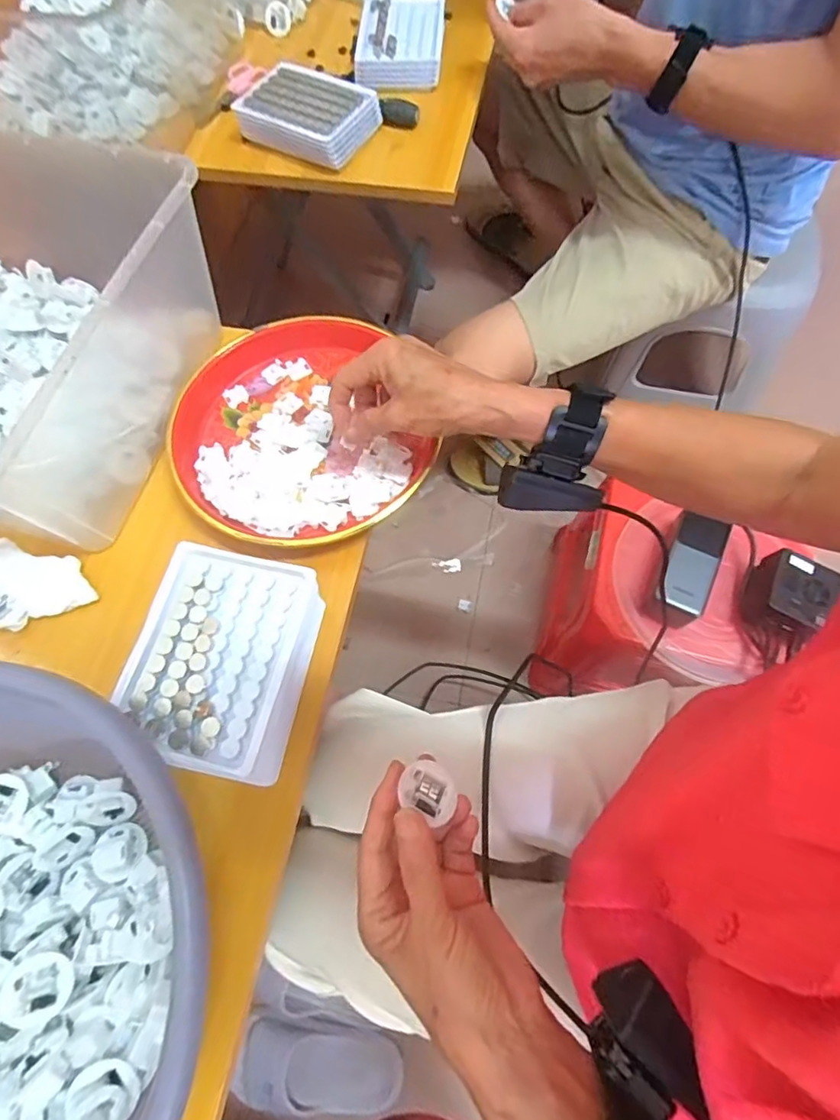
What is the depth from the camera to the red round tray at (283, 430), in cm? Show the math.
Edges: (168, 441), (439, 442)
Real span across the line of sight ≈ 22.7 cm
Apparent span = √((439 − 168)² + (442 − 441)²) = 271 px
Focal length ≈ 560 px
Distance from the camera = focal length × real span ÷ apparent span = 560 × 22.7 ÷ 271 = 46.9 cm
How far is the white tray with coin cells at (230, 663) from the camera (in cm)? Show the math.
Edges: (246, 556), (186, 770)
Real span across the line of sight ≈ 14.8 cm
Apparent span = √((246 − 186)² + (770 − 556)²) = 222 px
Distance from the camera = focal length × real span ÷ apparent span = 560 × 14.8 ÷ 222 = 37.3 cm
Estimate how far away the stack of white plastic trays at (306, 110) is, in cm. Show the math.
Edges: (244, 94), (372, 137)
Real span across the line of sight ≈ 14.7 cm
Apparent span = √((372 − 244)² + (137 − 94)²) = 135 px
Distance from the camera = focal length × real span ÷ apparent span = 560 × 14.7 ÷ 135 = 61.0 cm
